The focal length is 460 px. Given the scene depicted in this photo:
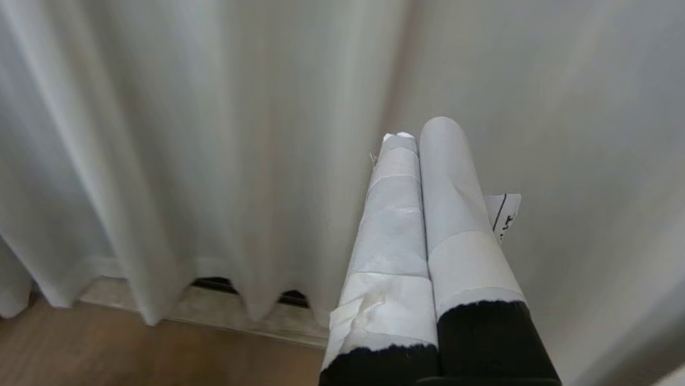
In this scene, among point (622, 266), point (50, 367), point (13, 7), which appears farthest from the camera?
point (50, 367)

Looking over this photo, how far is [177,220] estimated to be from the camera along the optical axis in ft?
2.920

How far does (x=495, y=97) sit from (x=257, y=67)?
307mm

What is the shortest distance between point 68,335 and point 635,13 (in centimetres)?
109.0

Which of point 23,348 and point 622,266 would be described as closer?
point 622,266

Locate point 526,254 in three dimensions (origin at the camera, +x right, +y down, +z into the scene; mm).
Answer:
(333, 112, 809)

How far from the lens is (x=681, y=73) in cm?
49.8

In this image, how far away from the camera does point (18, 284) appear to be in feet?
3.295

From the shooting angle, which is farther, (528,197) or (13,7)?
(528,197)

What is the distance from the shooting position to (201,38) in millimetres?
531

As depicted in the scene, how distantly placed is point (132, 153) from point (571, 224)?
685 mm

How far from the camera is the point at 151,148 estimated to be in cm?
73.9

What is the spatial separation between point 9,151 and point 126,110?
0.230 m

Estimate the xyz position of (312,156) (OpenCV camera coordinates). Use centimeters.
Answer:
(-4.0, -5.0, 64.7)

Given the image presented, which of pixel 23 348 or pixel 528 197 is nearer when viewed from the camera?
pixel 528 197

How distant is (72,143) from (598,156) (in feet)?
2.295

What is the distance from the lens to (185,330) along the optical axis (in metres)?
0.984

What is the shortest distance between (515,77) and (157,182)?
0.590 metres

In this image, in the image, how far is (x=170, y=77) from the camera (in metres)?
0.633

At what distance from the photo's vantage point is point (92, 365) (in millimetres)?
925

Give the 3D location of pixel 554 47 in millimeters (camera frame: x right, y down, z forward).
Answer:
(251, -172, 519)

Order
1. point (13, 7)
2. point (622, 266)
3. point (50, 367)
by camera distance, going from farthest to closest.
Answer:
1. point (50, 367)
2. point (622, 266)
3. point (13, 7)

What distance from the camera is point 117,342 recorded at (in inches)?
37.54
